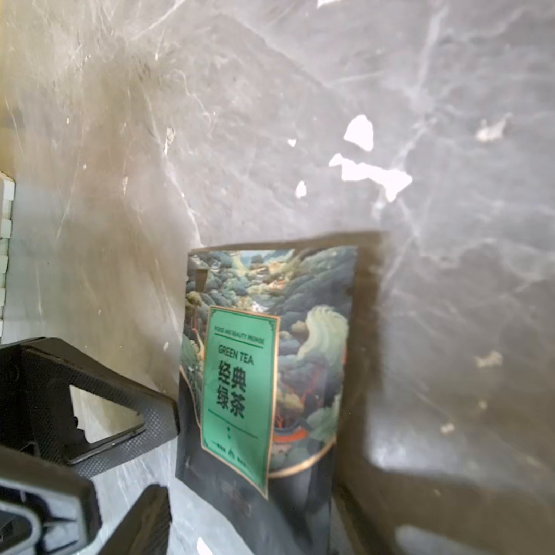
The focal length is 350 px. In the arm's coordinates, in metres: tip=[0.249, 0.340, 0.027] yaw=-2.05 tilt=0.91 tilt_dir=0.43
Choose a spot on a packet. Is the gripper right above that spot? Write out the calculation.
Packet: at (261, 377)
Spot straight below the gripper: (279, 485)
Error right in the image ≈ -0.006 m
Error up in the image ≈ 0.029 m
Image right, in the arm's axes = (cos(yaw), sin(yaw)) = (cos(-2.05), sin(-2.05)) = (-0.461, -0.887)
Image up, in the arm's axes = (-sin(yaw), cos(yaw)) = (0.887, -0.461)
Move = error right · image right + error up · image up = -0.006 · (-0.461, -0.887) + 0.029 · (0.887, -0.461) = (0.028, -0.008) m
New position = tip + move = (0.249, 0.340) + (0.028, -0.008) = (0.277, 0.332) m
Distance to move = √(0.028² + (-0.008)²) = 0.029 m
Lined up (within 0.02 m)? 0.029 ≥ 0.02, so no
